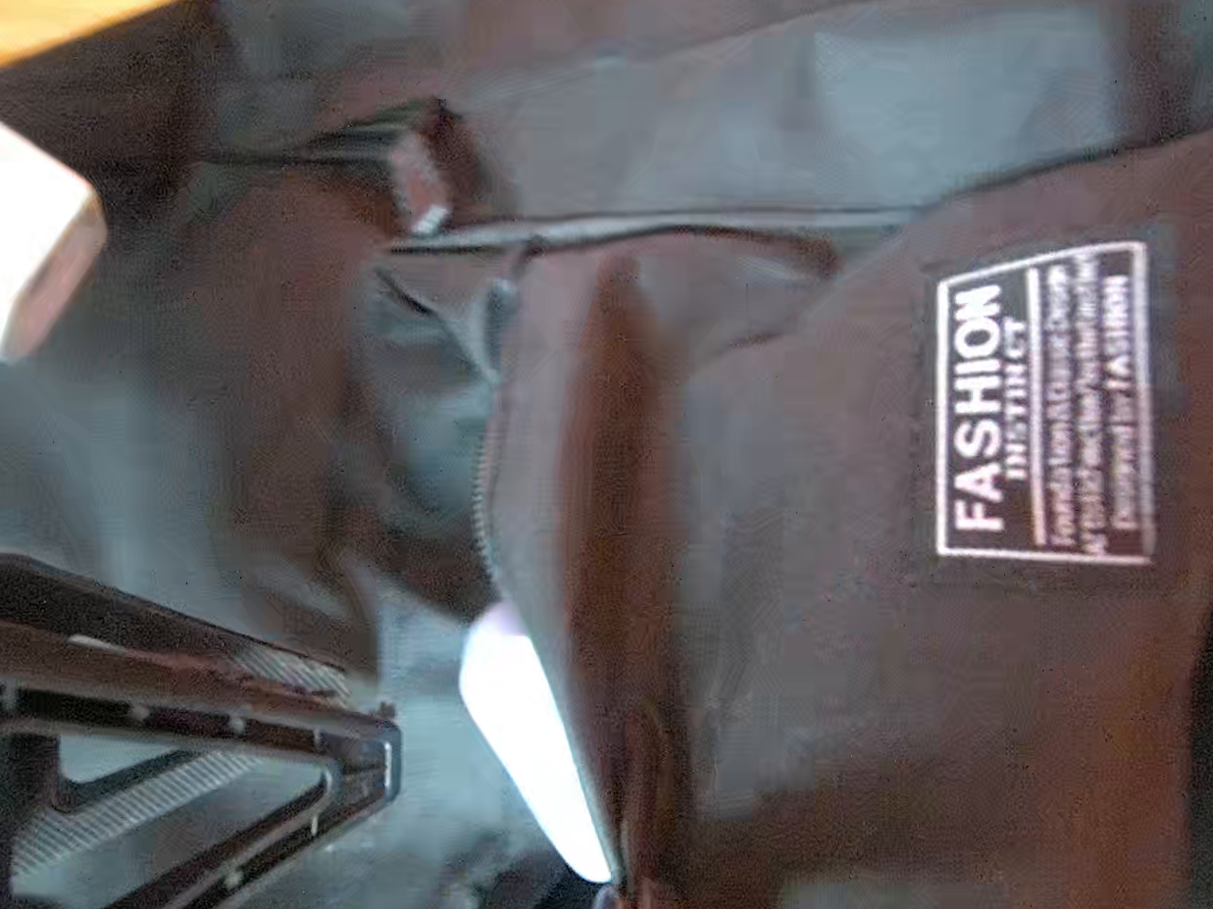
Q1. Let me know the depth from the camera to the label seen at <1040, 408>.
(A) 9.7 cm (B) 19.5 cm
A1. A

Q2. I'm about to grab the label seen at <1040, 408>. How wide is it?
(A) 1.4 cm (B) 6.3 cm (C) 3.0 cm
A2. C

